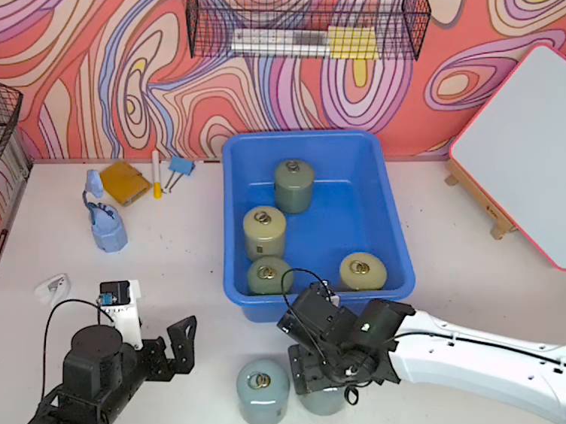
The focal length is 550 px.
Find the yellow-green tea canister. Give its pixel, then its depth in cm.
(357, 271), 93.0 cm
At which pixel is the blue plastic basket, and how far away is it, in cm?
(352, 243), 106.9 cm
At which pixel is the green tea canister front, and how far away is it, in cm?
(266, 274), 92.5 cm
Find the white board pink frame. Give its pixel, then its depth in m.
(561, 175), 0.988 m
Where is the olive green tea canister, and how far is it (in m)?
(264, 228), 0.999 m
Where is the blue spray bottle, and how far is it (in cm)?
(107, 229), 102.3 cm
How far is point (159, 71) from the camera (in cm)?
109.2
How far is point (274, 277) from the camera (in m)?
0.922
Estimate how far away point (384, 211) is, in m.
0.985
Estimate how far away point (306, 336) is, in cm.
66.5
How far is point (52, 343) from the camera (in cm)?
71.3
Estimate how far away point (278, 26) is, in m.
1.029
